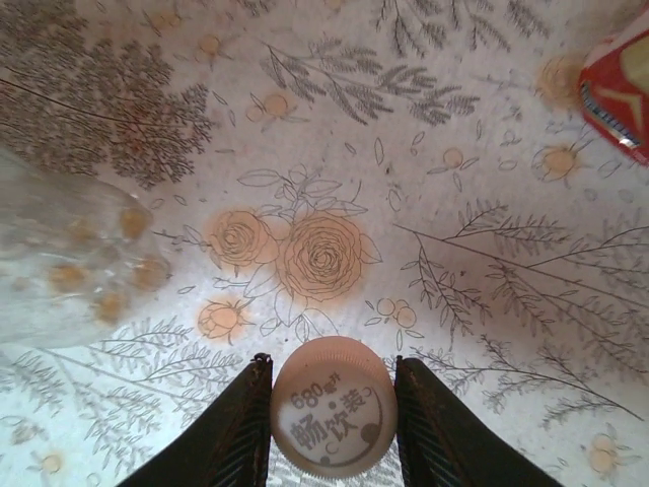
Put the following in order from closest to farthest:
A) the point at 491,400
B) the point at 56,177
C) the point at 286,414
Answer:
the point at 286,414 → the point at 491,400 → the point at 56,177

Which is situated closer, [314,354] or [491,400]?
[314,354]

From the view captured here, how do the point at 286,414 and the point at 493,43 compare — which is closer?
the point at 286,414

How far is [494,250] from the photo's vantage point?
18.1 cm

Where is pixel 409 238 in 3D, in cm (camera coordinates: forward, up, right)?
(18.4, 0.4, 3.9)

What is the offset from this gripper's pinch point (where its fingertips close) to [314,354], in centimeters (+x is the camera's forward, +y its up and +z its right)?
(-0.5, 0.8, -0.5)

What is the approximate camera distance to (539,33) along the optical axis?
0.186 meters

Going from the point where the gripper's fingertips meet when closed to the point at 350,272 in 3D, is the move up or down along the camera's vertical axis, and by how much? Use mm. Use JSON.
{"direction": "up", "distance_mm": 20}

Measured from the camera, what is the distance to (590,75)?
167 millimetres

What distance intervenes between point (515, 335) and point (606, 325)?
0.041 metres

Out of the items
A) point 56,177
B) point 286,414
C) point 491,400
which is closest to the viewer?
point 286,414

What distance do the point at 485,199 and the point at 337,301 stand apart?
0.083 meters

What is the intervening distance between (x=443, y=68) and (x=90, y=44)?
0.587 ft

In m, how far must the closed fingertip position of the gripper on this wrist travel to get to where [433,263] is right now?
0.101

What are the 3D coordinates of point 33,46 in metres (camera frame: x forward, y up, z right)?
(0.203, 0.104, -0.151)

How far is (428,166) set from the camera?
0.185m

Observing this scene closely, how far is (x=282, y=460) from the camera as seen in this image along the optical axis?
180mm

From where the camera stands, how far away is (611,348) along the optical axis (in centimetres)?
17.4

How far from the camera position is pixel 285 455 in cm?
8.7

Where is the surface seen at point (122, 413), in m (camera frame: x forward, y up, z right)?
(0.187, -0.079, -0.097)

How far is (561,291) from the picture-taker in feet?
0.582

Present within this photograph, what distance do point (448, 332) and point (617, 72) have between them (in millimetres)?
124

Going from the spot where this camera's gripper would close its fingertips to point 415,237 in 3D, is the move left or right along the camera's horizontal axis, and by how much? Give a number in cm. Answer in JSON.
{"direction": "right", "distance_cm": 3.9}

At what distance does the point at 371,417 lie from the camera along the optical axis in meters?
0.085

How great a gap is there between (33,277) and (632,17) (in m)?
0.314

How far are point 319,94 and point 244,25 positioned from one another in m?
0.053

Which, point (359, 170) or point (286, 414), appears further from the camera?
point (359, 170)
